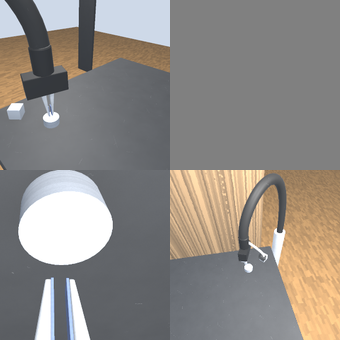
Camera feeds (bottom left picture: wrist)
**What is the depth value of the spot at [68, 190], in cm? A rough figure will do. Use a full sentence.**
The spot at [68, 190] appears at a camera distance of 10 cm.

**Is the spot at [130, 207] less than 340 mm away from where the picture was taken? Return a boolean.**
true

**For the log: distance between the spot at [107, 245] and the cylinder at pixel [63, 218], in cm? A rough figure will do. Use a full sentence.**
The real-world distance between the spot at [107, 245] and the cylinder at pixel [63, 218] is approximately 6 cm.

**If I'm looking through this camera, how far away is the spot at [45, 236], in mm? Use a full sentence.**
The spot at [45, 236] appears at a camera distance of 114 mm.

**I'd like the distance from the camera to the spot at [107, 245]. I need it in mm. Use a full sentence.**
The camera sees the spot at [107, 245] at a depth of 164 mm.

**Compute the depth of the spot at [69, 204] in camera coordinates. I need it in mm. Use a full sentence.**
The range from the camera to the spot at [69, 204] is 102 mm.

